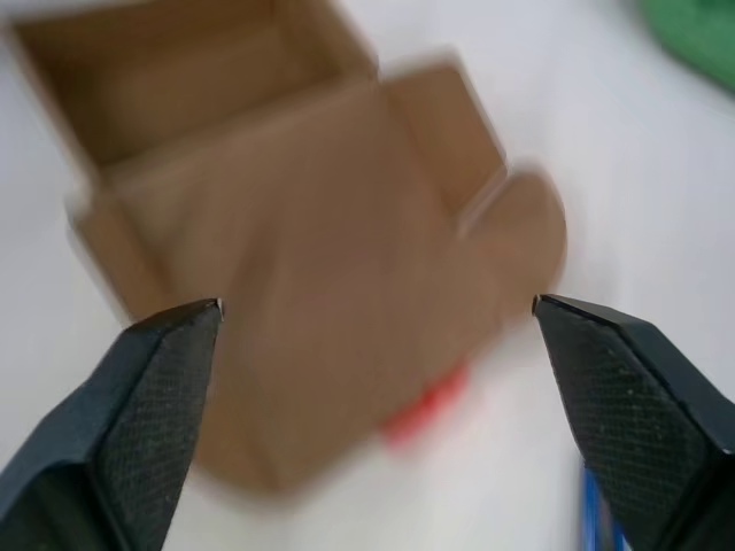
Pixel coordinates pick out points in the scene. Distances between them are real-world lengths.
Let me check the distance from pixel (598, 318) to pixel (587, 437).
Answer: 0.022 m
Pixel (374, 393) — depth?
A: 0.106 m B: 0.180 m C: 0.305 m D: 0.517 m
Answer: B: 0.180 m
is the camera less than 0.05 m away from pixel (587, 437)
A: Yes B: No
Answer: B: No
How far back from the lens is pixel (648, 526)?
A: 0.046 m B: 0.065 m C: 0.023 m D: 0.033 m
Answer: B: 0.065 m
